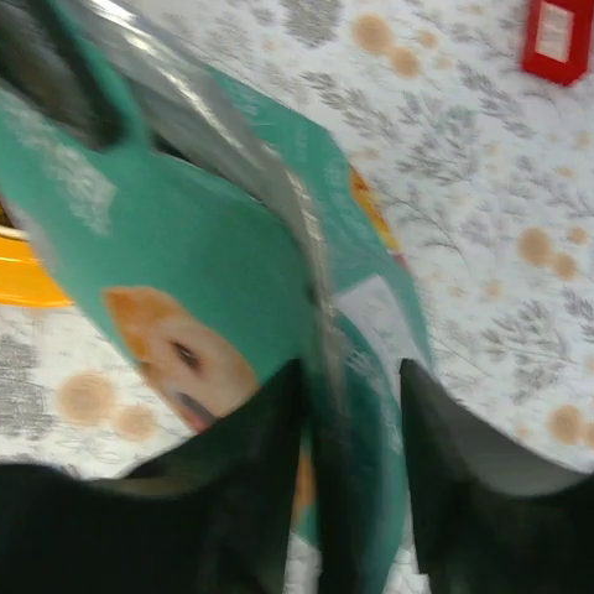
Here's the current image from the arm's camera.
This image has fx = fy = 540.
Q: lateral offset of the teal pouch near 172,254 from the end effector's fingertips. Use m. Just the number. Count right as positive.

-0.050

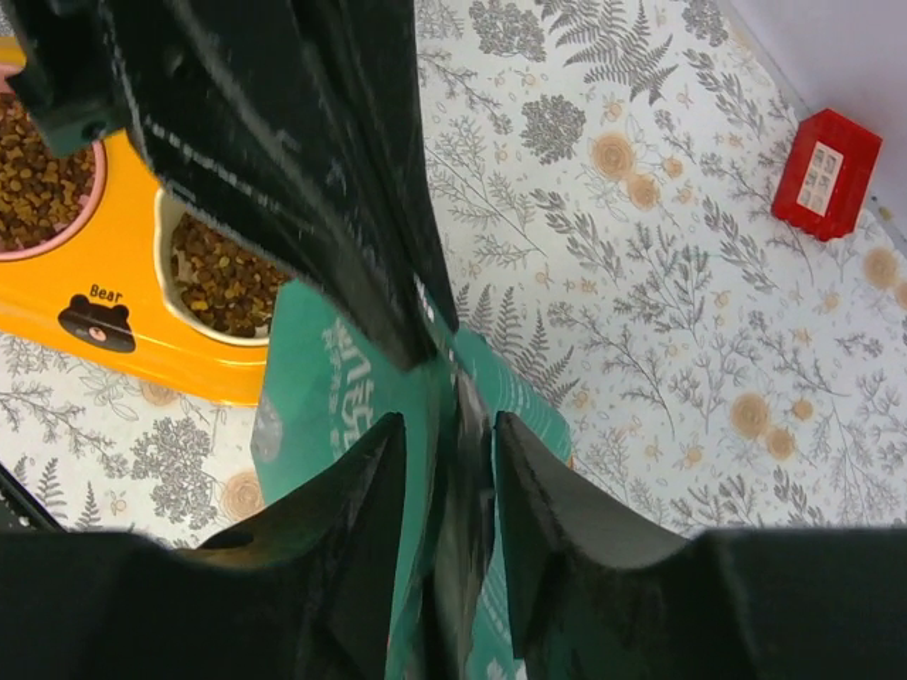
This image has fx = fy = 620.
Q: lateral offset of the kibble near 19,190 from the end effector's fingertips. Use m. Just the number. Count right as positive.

-0.293

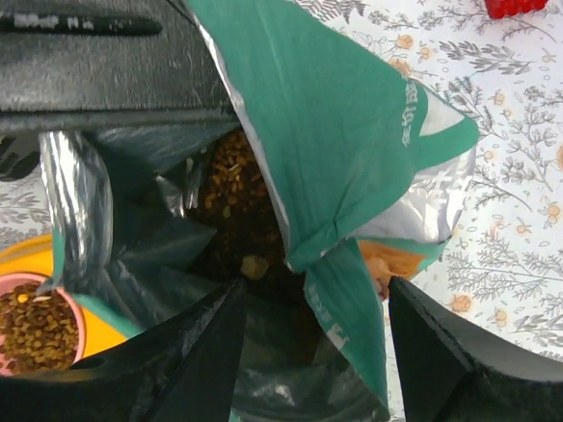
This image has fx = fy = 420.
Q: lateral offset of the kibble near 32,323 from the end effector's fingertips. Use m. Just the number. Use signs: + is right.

-0.291

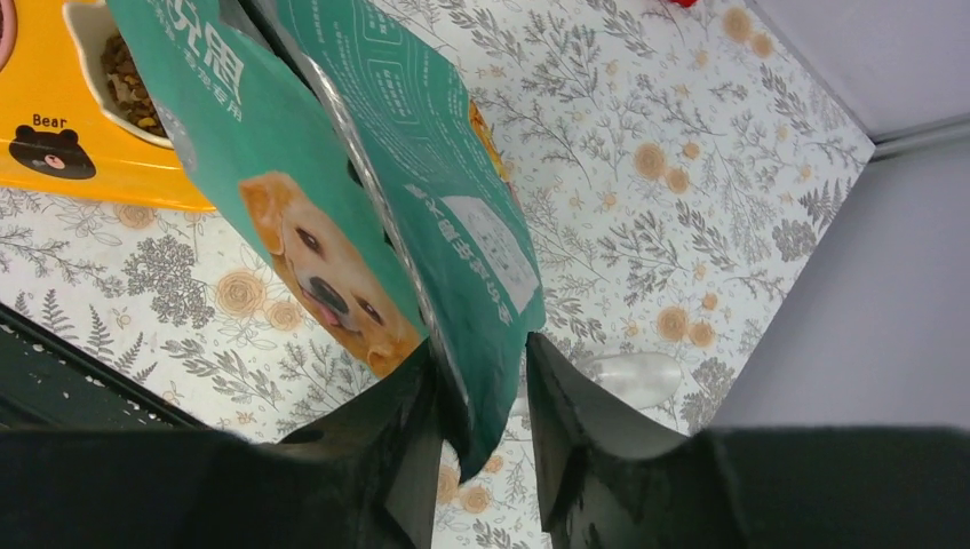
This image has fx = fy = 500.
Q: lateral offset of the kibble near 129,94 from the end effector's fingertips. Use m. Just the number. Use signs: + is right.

-0.273

